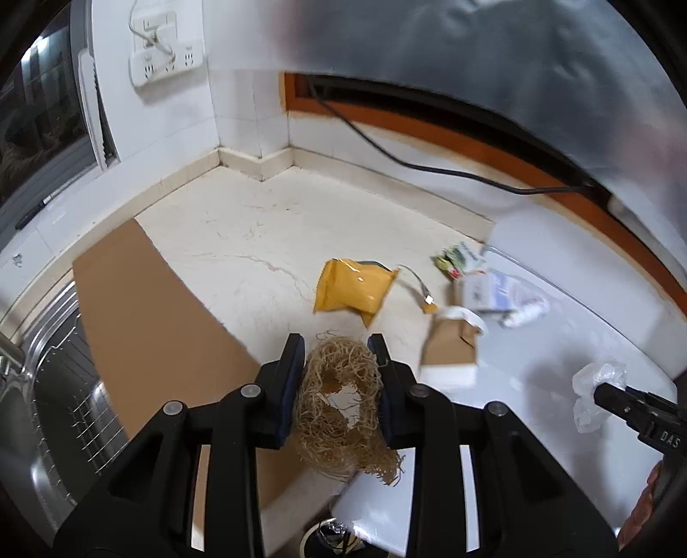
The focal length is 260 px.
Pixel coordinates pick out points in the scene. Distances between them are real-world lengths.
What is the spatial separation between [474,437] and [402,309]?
21.6 cm

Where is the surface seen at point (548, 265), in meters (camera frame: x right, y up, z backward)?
(0.307, 0.006, -0.296)

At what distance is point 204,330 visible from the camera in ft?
0.817

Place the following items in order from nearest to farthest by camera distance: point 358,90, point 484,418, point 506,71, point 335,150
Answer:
point 484,418, point 506,71, point 358,90, point 335,150

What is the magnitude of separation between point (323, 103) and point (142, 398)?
0.474 metres

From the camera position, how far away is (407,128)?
323 mm

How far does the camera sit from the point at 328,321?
0.867 ft

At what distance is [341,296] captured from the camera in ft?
0.817

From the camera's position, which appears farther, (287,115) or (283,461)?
(287,115)

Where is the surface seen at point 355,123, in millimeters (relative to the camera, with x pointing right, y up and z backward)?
(27, 229, -369)

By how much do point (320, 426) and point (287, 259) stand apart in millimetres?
247

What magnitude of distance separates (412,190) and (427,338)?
0.243 metres

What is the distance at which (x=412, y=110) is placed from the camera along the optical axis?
0.315 meters

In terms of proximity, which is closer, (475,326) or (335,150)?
(475,326)

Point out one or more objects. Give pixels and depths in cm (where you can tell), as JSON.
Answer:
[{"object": "tan straw ball", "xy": [344, 404]}, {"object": "brown cardboard", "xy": [150, 322], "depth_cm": 24.9}, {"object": "yellow packet", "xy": [352, 290], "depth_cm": 24.5}, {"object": "green wrapper", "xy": [457, 260], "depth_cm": 29.9}, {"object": "black cable", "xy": [438, 171]}, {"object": "brown paper bag", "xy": [451, 352], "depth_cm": 21.4}]

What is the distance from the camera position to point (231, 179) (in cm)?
47.4

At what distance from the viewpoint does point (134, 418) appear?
17.3cm

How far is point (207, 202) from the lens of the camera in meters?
0.417
